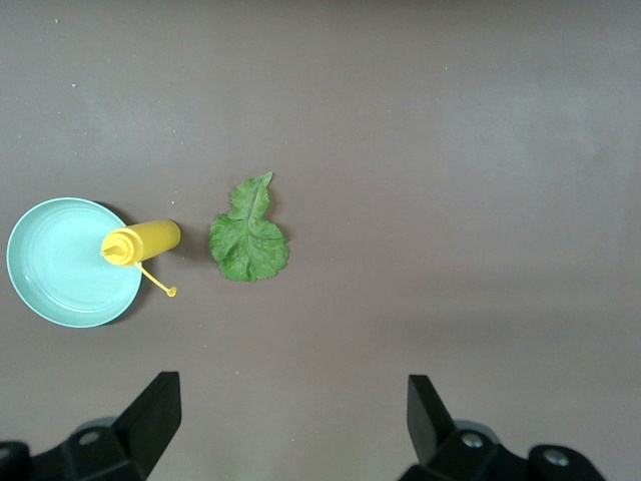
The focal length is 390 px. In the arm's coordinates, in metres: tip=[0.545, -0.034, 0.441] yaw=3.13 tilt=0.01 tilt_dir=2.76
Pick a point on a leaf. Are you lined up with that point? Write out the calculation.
Leaf: pixel (247, 248)
Spot straight below the gripper: (309, 246)
Error right in the image ≈ -0.095 m
Error up in the image ≈ 0.000 m
Image right, in the arm's axes = (cos(yaw), sin(yaw)) = (cos(3.13), sin(3.13)) = (-1.000, 0.012)
Image up, in the arm's axes = (-sin(yaw), cos(yaw)) = (-0.012, -1.000)
Move = error right × image right + error up × image up = -0.095 × (-1.000, 0.012) + 0.000 × (-0.012, -1.000) = (0.095, -0.001) m
Target = tip + move = (0.545, -0.034) + (0.095, -0.001) = (0.640, -0.035) m
Distance to move = √(0.095² + (-0.001)²) = 0.095 m
Lined up (within 0.02 m)? 0.095 ≥ 0.02, so no
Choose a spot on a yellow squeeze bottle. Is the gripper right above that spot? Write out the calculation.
Yellow squeeze bottle: pixel (132, 245)
Spot straight below the gripper: (309, 246)
Error right in the image ≈ -0.204 m
Error up in the image ≈ 0.024 m
Image right, in the arm's axes = (cos(yaw), sin(yaw)) = (cos(3.13), sin(3.13)) = (-1.000, 0.012)
Image up, in the arm's axes = (-sin(yaw), cos(yaw)) = (-0.012, -1.000)
Move = error right × image right + error up × image up = -0.204 × (-1.000, 0.012) + 0.024 × (-0.012, -1.000) = (0.204, -0.026) m
Target = tip + move = (0.545, -0.034) + (0.204, -0.026) = (0.749, -0.060) m
Distance to move = √(0.204² + (-0.026)²) = 0.206 m
Lined up (within 0.02 m)? 0.206 ≥ 0.02, so no
